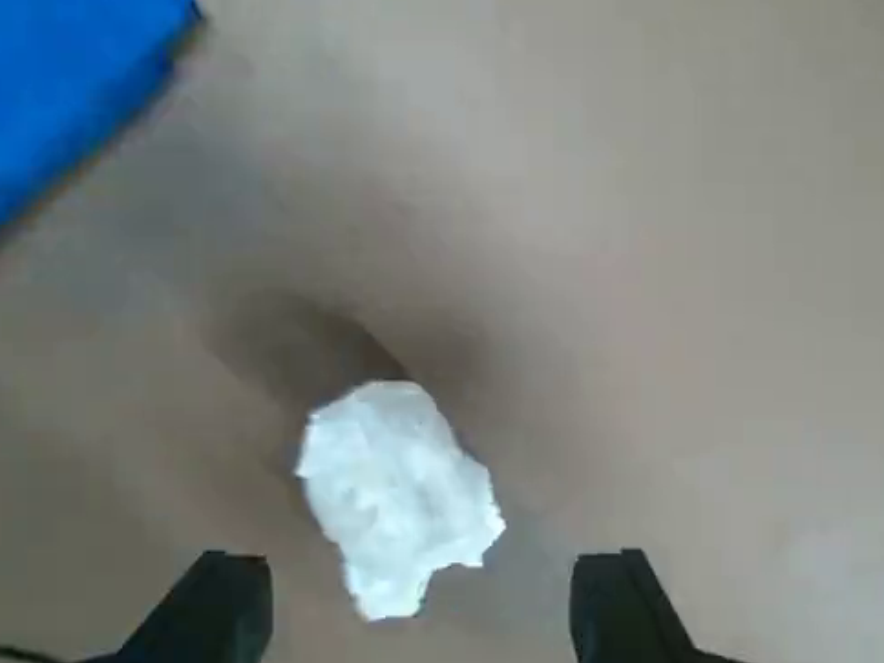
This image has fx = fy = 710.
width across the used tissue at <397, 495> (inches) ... 2.5
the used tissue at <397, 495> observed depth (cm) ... 26.0
